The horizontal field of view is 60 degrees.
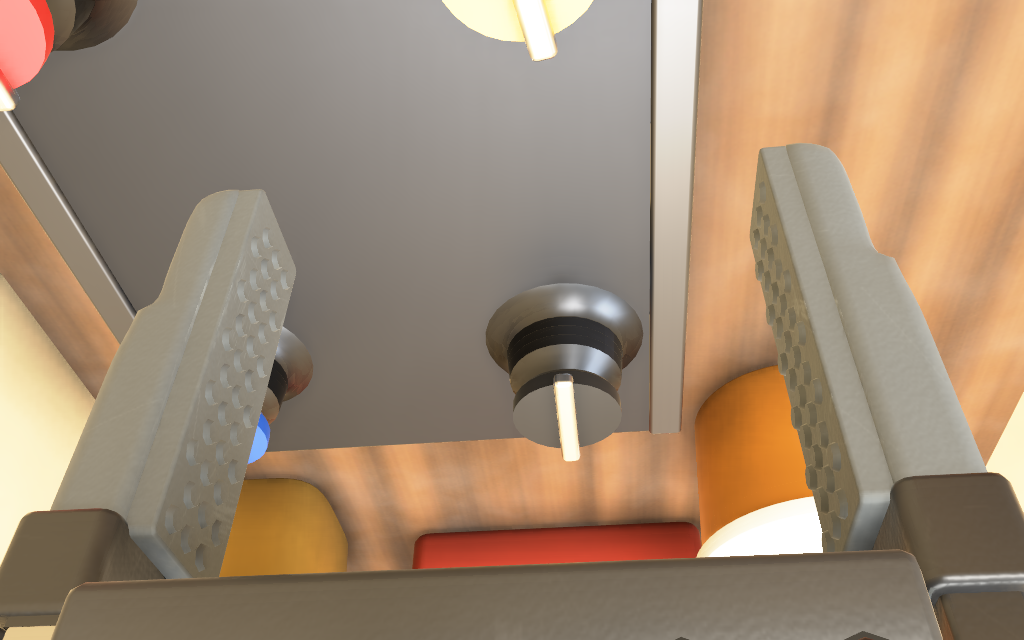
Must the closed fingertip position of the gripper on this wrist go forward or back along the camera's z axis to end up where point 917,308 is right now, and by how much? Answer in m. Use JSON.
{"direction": "back", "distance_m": 0.032}

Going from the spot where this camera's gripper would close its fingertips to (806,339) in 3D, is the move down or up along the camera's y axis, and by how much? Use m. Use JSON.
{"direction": "down", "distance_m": 0.018}

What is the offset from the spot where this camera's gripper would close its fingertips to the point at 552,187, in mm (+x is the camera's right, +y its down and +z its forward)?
(14, -30, 179)

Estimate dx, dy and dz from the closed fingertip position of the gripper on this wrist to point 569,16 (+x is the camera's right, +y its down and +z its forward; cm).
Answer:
(1.4, -5.9, 8.8)

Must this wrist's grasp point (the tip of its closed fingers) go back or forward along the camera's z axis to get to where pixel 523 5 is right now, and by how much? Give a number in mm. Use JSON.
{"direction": "forward", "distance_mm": 82}

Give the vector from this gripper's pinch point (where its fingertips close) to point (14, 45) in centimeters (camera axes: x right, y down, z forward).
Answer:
(-12.6, -5.4, 9.5)

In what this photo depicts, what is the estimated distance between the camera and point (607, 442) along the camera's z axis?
490mm

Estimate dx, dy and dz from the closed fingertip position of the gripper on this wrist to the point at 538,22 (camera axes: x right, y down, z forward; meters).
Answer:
(0.006, -0.056, 0.085)

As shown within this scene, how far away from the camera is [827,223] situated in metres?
0.107

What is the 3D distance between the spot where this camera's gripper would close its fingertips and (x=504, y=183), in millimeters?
180

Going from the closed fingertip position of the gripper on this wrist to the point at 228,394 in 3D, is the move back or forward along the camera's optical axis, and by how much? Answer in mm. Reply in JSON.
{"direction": "back", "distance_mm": 20}

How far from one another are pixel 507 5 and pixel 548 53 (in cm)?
1.5

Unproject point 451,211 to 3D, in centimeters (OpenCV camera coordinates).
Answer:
(-2.2, -3.9, 31.6)

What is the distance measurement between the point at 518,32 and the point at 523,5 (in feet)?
0.033

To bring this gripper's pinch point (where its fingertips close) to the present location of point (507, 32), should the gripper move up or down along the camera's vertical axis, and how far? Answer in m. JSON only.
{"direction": "up", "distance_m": 0.056}

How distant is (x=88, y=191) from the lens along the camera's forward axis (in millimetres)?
311

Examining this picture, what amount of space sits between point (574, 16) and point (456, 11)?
0.095 ft

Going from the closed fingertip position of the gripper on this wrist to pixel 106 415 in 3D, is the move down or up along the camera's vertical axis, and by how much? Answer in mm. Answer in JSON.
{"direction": "down", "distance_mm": 26}

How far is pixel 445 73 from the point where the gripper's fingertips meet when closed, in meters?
0.159

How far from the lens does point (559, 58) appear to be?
10.67 inches
